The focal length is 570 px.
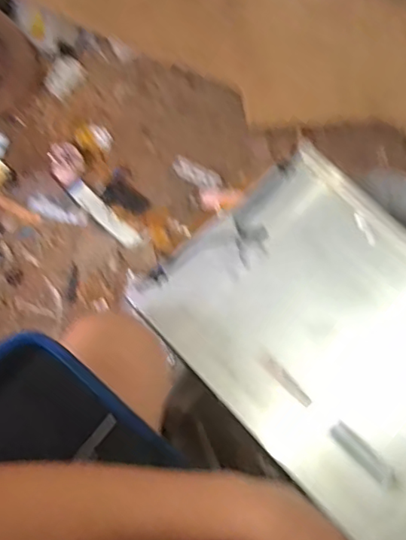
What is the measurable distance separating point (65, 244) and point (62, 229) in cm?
3.0

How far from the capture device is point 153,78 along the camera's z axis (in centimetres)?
120.4

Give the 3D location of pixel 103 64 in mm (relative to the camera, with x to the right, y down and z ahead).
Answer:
(-208, -408, 1209)

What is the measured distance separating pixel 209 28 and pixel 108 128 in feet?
1.308

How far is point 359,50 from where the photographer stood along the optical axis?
4.222 feet

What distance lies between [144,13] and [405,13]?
0.560 m

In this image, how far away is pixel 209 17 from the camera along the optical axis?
1379mm

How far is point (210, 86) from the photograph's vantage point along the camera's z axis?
3.905 ft

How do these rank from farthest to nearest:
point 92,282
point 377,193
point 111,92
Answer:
point 111,92, point 92,282, point 377,193

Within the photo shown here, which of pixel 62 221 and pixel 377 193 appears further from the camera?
pixel 62 221

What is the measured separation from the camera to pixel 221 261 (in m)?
0.618

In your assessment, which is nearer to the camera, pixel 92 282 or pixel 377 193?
pixel 377 193

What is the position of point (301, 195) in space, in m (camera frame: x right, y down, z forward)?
(0.105, -0.077, 0.655)

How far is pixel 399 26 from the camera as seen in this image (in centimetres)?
131.7

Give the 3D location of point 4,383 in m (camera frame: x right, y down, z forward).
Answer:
(-0.143, 0.082, 0.389)

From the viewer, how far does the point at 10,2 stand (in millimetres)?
1217

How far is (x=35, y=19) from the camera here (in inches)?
48.42

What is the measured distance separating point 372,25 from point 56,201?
30.23 inches

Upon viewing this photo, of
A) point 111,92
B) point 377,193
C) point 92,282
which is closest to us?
point 377,193

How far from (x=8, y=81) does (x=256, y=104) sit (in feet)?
1.607

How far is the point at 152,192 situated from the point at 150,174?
0.040m

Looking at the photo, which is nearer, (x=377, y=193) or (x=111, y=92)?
(x=377, y=193)

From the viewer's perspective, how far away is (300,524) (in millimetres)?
351
